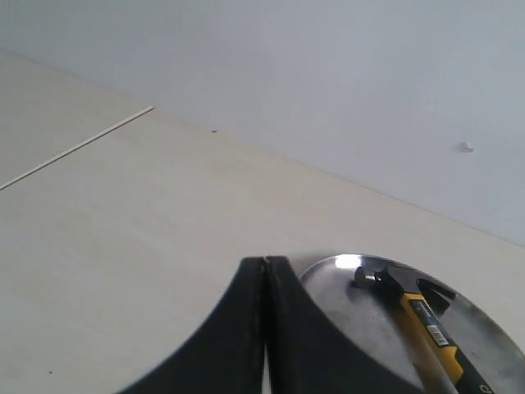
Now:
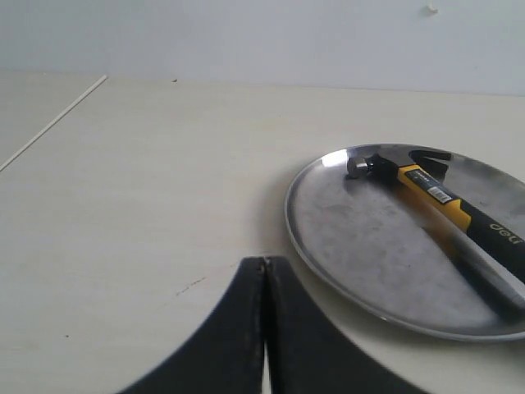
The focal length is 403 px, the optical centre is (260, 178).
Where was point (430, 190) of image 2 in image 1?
[429, 327]
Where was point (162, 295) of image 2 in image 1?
[149, 357]
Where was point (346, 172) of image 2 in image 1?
[352, 279]
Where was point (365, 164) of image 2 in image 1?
[373, 277]
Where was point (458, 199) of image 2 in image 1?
[455, 347]
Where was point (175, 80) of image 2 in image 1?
[214, 131]
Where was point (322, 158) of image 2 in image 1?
[335, 258]
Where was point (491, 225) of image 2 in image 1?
[481, 386]
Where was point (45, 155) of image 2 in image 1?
[76, 170]
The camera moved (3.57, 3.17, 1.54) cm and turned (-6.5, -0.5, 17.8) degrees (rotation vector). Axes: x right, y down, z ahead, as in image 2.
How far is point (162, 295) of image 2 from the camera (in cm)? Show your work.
Match in image 1: (149, 357)
Lens distortion: small
Corrected for the turn = (149, 357) rotated by (6.5, 0.5, -17.8) degrees = (208, 328)
Disparity in x = 208 - 162 = 46 px
Pixels from centre = 208 - 260 = -52 px
Depth = (focal length * move right - pixels from centre * move ahead) / disparity = (403 * 3.57 - (-52) * 1.54) / 46 = (1438.71 - (-80.08)) / 46 = 1518.79 / 46 = 33.0 cm
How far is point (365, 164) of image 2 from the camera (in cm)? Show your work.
Match in image 1: (373, 277)
Lens distortion: small
Corrected for the turn = (373, 277) rotated by (6.5, 0.5, -17.8) degrees = (392, 192)
Disparity in y = 192 - 164 = 28 px
Pixels from centre = 192 - 178 = 14 px
Depth = (focal length * move down - pixels from centre * move ahead) / disparity = (403 * 3.17 - 14 * 1.54) / 28 = (1277.51 - 21.56) / 28 = 1255.95 / 28 = 44.9 cm
